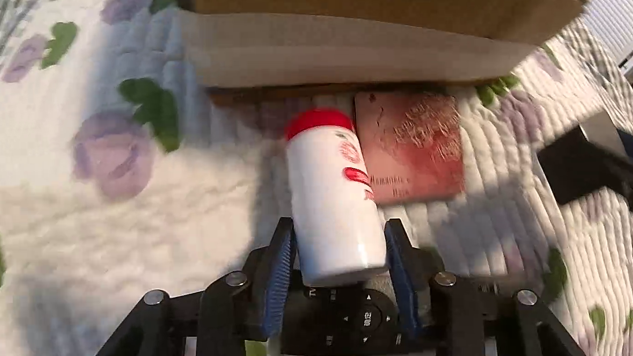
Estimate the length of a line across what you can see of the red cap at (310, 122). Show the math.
True span ≈ 2.9 cm
Edge pixels: (286, 126), (350, 118)
Apparent span = √((350 − 286)² + (126 − 118)²) = 64 px
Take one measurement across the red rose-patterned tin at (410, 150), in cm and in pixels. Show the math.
True span ≈ 6.7 cm
Edge pixels: (404, 91), (416, 202)
Apparent span = √((416 − 404)² + (202 − 91)²) = 112 px
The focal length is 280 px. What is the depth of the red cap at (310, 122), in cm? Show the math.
Distance = focal length × true span ÷ apparent span = 280 × 2.9 ÷ 64 = 12.7 cm
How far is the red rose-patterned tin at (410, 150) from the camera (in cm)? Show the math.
Distance = focal length × true span ÷ apparent span = 280 × 6.7 ÷ 112 = 16.8 cm
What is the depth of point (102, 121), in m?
0.097
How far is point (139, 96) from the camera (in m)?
0.114
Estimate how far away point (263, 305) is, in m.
0.068
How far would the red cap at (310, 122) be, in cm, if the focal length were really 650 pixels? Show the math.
Distance = focal length × true span ÷ apparent span = 650 × 2.9 ÷ 64 = 29.5 cm
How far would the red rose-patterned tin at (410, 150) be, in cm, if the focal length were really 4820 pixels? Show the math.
Distance = focal length × true span ÷ apparent span = 4820 × 6.7 ÷ 112 = 288.3 cm
